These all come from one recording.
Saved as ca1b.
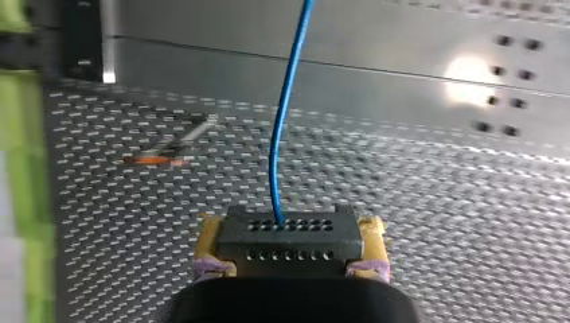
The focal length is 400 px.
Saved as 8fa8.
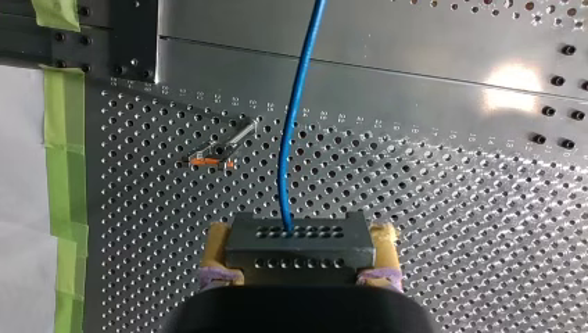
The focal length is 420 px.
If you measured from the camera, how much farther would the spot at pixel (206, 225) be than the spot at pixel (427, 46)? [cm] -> approximately 8.6 cm
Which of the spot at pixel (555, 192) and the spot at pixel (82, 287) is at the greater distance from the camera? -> the spot at pixel (82, 287)
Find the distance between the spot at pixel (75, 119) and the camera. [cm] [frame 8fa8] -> approximately 48.9 cm
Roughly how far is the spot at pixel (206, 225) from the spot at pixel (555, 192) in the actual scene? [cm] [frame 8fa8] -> approximately 39.9 cm
